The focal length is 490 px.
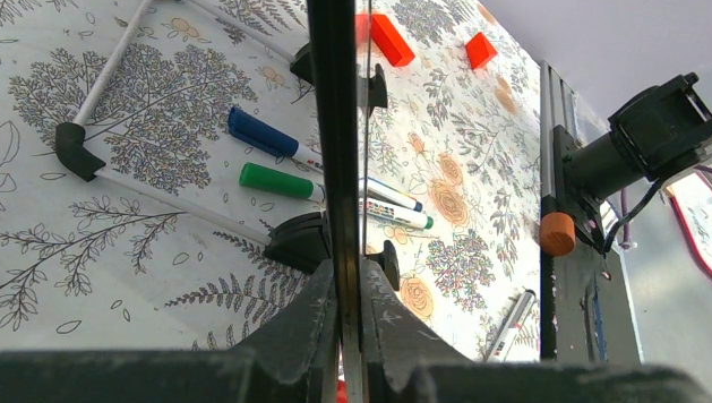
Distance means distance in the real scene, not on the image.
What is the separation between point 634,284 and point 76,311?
0.548 m

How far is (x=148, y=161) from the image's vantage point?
0.224 m

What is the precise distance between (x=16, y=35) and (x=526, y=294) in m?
0.353

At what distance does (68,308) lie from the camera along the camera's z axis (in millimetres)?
171

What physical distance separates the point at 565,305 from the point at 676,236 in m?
0.485

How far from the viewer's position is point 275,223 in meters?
0.254

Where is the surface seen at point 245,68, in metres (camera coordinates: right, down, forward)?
(-0.069, -0.083, 0.305)

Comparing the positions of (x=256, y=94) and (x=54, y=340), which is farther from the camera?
(x=256, y=94)

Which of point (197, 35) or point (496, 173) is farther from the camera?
point (496, 173)

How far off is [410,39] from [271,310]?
36.1 centimetres

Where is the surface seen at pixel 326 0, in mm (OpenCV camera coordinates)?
(-3, -23, 55)

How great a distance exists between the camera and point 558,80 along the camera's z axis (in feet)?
2.616

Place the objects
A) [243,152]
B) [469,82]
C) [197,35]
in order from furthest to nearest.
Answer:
[469,82]
[197,35]
[243,152]

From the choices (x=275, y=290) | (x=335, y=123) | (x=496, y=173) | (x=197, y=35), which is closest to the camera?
(x=335, y=123)

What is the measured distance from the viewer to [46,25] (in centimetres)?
22.8

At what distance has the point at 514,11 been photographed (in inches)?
30.45

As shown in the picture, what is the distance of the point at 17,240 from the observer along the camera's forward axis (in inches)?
6.78

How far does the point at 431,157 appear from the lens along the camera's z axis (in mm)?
396

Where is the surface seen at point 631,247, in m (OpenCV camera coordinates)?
(0.327, 0.055, 0.575)

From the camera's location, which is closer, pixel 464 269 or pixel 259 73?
pixel 259 73

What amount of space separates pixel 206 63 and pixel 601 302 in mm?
402

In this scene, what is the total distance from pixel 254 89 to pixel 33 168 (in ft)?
0.454

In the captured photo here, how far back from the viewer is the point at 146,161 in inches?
8.81
